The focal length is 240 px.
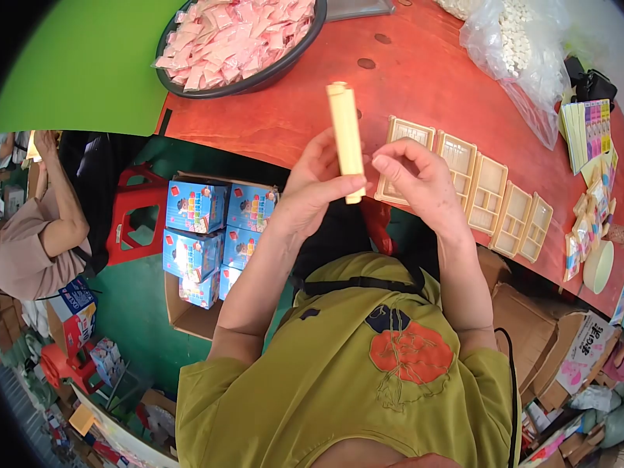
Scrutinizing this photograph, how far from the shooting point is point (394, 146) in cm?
24.6

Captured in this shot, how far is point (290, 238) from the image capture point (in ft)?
0.985

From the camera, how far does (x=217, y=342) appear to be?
1.012 feet

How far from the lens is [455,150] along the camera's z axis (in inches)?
13.22

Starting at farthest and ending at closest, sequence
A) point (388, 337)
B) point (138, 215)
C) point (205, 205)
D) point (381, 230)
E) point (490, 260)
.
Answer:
point (138, 215) → point (490, 260) → point (205, 205) → point (381, 230) → point (388, 337)

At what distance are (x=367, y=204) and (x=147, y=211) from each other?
3.982 feet

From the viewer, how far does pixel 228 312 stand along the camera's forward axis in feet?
1.098

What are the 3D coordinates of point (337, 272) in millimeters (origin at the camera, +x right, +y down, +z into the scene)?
(48, 71, 443)

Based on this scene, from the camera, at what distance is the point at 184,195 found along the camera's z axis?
2.089ft

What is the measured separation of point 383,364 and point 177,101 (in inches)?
20.34

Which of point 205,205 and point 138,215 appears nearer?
point 205,205

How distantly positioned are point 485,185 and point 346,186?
27.6 cm

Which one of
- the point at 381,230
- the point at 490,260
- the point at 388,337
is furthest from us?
the point at 490,260

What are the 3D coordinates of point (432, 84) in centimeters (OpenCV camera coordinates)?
(19.8, -25.9, 31.2)

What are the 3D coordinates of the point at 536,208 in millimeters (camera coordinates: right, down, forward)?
(453, -58, 325)

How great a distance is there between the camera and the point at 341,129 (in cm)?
22.9

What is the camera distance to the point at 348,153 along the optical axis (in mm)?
247

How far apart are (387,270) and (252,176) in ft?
2.912

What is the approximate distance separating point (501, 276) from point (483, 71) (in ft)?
3.144

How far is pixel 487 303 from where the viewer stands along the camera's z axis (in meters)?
0.278

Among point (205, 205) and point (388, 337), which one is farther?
point (205, 205)

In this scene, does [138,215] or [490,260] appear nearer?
[490,260]

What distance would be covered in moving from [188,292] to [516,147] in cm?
110.4
